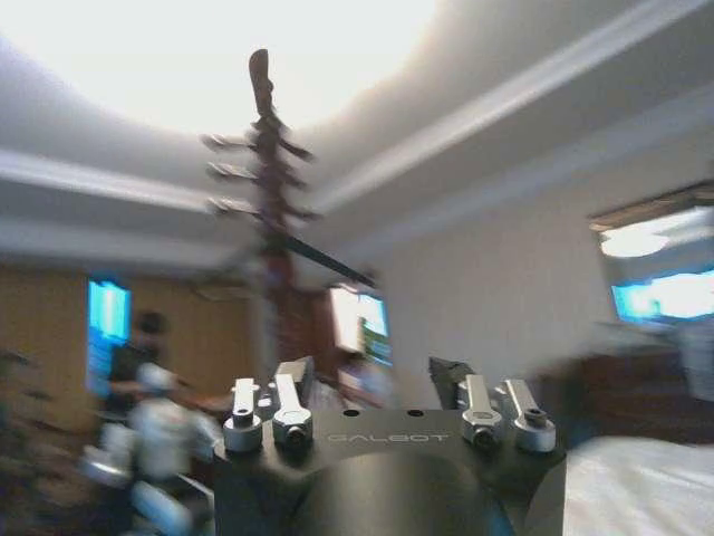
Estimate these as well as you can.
[INFO] the surface at (646, 407) depth (from camera): 2.6 metres
[INFO] the surface at (424, 355) distance from viewpoint: 4.3 metres
[INFO] the surface at (434, 293) z-depth: 4.3 metres
